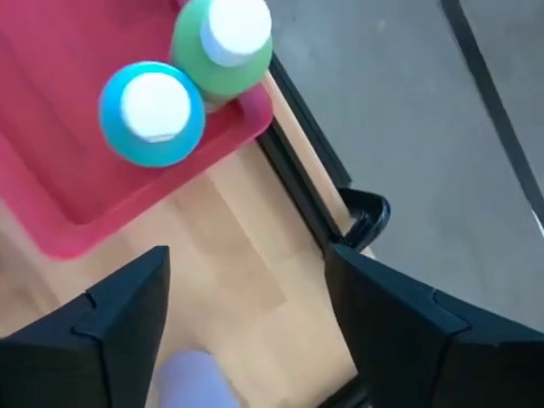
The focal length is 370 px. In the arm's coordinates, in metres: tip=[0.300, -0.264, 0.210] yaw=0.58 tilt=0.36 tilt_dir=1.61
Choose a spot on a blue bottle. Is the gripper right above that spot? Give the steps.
Blue bottle: pixel (151, 111)
Going straight down, the gripper lands at: (185, 209)
Offset right in the image ≈ -0.030 m
Offset up in the image ≈ 0.052 m
Image right, in the arm's axes = (cos(yaw), sin(yaw)) = (cos(0.58), sin(0.58)) = (0.836, 0.548)
Image up, in the arm's axes = (-sin(yaw), cos(yaw)) = (-0.548, 0.836)
Move = offset right × image right + offset up × image up = -0.030 × (0.836, 0.548) + 0.052 × (-0.548, 0.836) = (-0.054, 0.027) m
Goal = tip + move = (0.300, -0.264) + (-0.054, 0.027) = (0.246, -0.237) m
Length of the move = √((-0.054)² + 0.027²) = 0.060 m
Lined up (within 0.02 m)? 0.060 ≥ 0.02, so no
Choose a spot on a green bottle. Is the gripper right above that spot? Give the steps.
Green bottle: pixel (221, 50)
Going straight down, the gripper lands at: (185, 209)
Offset right in the image ≈ -0.001 m
Offset up in the image ≈ 0.081 m
Image right, in the arm's axes = (cos(yaw), sin(yaw)) = (cos(0.58), sin(0.58)) = (0.836, 0.548)
Image up, in the arm's axes = (-sin(yaw), cos(yaw)) = (-0.548, 0.836)
Move = offset right × image right + offset up × image up = -0.001 × (0.836, 0.548) + 0.081 × (-0.548, 0.836) = (-0.045, 0.067) m
Goal = tip + move = (0.300, -0.264) + (-0.045, 0.067) = (0.255, -0.197) m
Length of the move = √((-0.045)² + 0.067²) = 0.081 m
Lined up (within 0.02 m)? 0.081 ≥ 0.02, so no
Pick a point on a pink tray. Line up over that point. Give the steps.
Pink tray: pixel (8, 62)
Going straight down, the gripper lands at: (185, 209)
Offset right in the image ≈ -0.137 m
Offset up in the image ≈ 0.115 m
Image right, in the arm's axes = (cos(yaw), sin(yaw)) = (cos(0.58), sin(0.58)) = (0.836, 0.548)
Image up, in the arm's axes = (-sin(yaw), cos(yaw)) = (-0.548, 0.836)
Move = offset right × image right + offset up × image up = -0.137 × (0.836, 0.548) + 0.115 × (-0.548, 0.836) = (-0.178, 0.021) m
Goal = tip + move = (0.300, -0.264) + (-0.178, 0.021) = (0.122, -0.243) m
Length of the move = √((-0.178)² + 0.021²) = 0.179 m
Already lined up (within 0.02 m)? 0.179 ≥ 0.02, so no
